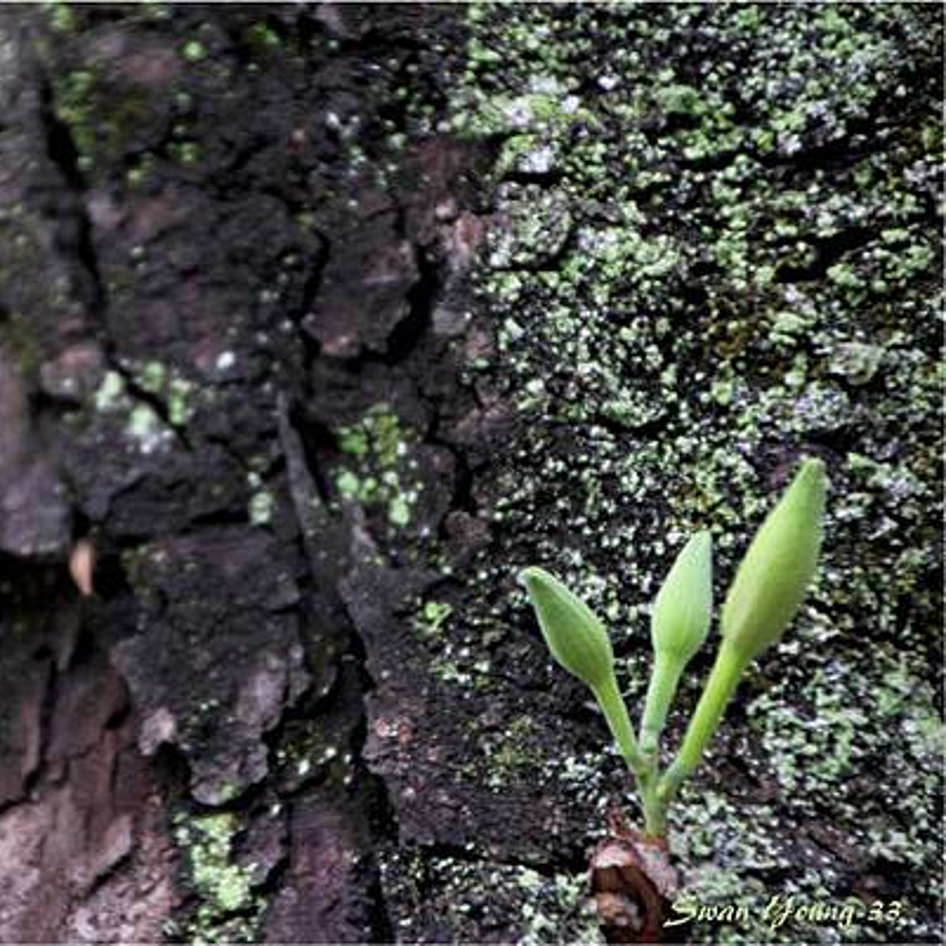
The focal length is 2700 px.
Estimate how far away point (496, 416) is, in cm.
47.7
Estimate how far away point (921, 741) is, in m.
0.433
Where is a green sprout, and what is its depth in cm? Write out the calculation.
Location: (690, 631)
Edge pixels: (609, 725), (826, 480)
Apparent span = √((826 − 609)² + (725 − 480)²) = 327 px
Physical span ≈ 4.5 cm
Depth = focal length × physical span / apparent span = 2700 × 4.5 / 327 = 37.2 cm
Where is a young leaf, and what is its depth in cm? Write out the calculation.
Location: (675, 633)
Edge pixels: (647, 756), (701, 531)
Apparent span = √((701 − 647)² + (756 − 531)²) = 231 px
Physical span ≈ 3.3 cm
Depth = focal length × physical span / apparent span = 2700 × 3.3 / 231 = 38.6 cm
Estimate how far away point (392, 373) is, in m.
0.493
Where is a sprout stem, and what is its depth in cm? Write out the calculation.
Location: (704, 720)
Edge pixels: (664, 807), (737, 652)
Apparent span = √((737 − 664)² + (807 − 652)²) = 171 px
Physical span ≈ 2.4 cm
Depth = focal length × physical span / apparent span = 2700 × 2.4 / 171 = 37.9 cm
